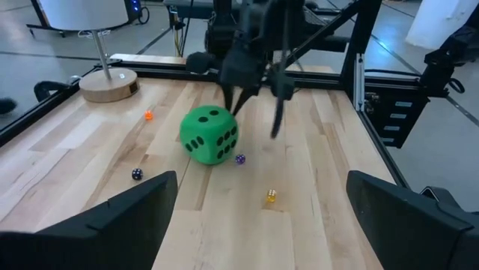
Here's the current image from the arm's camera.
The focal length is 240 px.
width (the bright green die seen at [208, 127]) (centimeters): 9.8
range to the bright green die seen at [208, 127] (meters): 0.379
